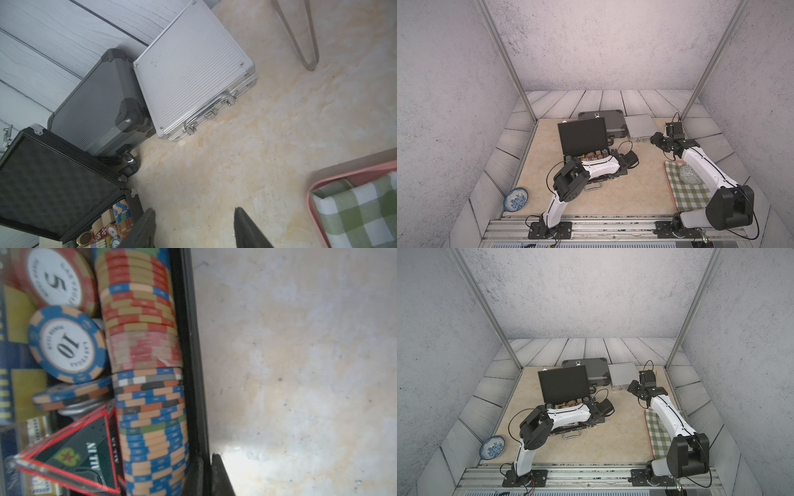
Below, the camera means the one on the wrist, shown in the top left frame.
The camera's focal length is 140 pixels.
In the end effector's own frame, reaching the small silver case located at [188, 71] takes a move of 1.6cm left, 6.0cm up and 22.4cm forward.
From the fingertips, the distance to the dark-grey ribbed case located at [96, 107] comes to 32.9cm.
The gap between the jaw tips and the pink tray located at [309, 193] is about 19.3cm.
